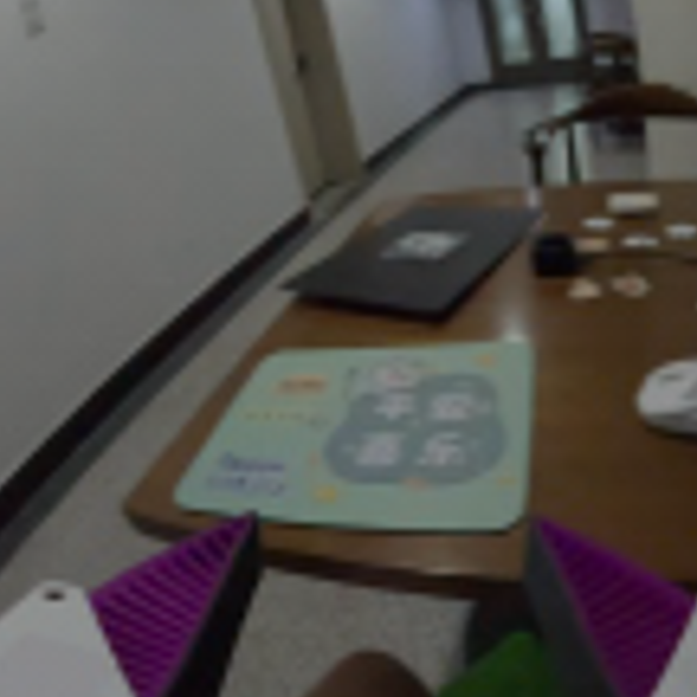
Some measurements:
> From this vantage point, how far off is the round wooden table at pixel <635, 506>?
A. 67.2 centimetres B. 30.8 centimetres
B
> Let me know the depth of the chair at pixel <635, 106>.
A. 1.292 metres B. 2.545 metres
A
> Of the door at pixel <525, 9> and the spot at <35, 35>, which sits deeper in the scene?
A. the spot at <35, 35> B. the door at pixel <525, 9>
B
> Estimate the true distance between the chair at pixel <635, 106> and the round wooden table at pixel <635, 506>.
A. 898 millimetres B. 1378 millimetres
B
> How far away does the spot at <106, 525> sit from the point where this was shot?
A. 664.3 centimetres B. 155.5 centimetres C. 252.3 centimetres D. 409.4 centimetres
B
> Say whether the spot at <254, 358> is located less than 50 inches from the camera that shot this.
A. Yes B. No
A
